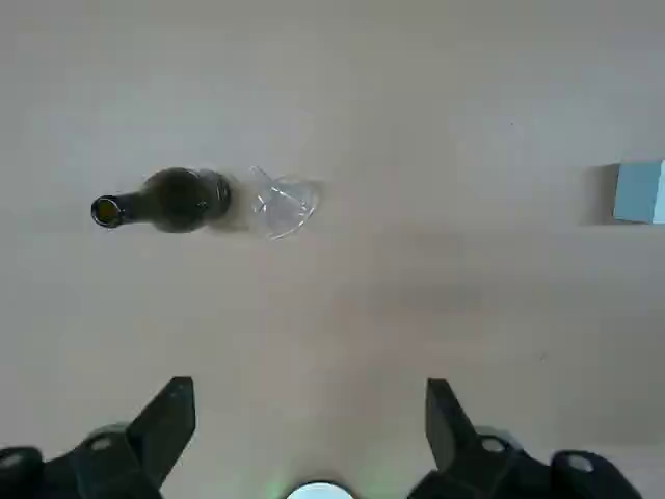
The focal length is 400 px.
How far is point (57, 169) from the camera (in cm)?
63.5
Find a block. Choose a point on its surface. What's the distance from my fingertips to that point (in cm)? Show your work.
Where the fingertips would meet: pixel (313, 386), depth ≈ 15.6 cm
Block: pixel (640, 184), depth ≈ 60.5 cm
Forward = object depth - fingertip depth = 60.5 - 15.6 = 44.9 cm
Right of the fingertips ≈ 47.2 cm
Down from the fingertips ≈ -15.8 cm
Distance = sqrt(forward^2 + right^2 + down^2) = sqrt(44.9^2 + 47.2^2 + (-15.8)^2) = 67.0 cm
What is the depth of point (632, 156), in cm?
64.6
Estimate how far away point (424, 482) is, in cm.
7.8
